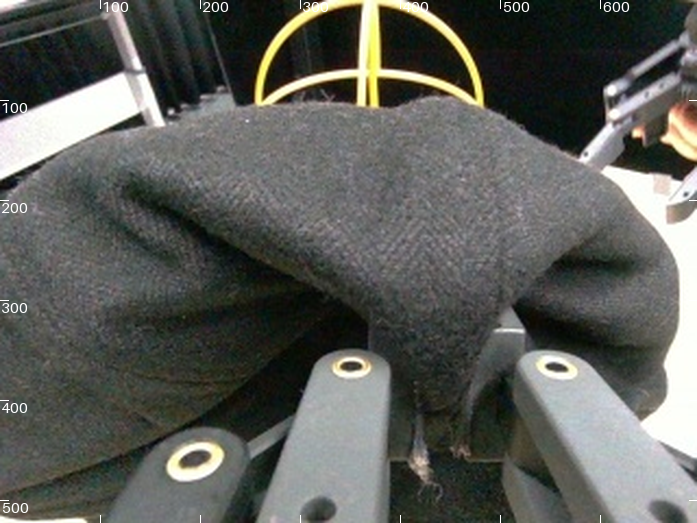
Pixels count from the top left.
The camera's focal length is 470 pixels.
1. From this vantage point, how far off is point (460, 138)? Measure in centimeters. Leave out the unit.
8.4
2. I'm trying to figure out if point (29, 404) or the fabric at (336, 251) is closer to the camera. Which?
fabric at (336, 251)
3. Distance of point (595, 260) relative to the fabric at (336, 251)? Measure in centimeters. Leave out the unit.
5.4
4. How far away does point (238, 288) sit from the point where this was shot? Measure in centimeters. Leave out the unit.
8.9
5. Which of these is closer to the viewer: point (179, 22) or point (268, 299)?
point (268, 299)
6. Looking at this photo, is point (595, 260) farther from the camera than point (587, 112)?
no
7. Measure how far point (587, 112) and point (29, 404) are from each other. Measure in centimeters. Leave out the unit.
158.1
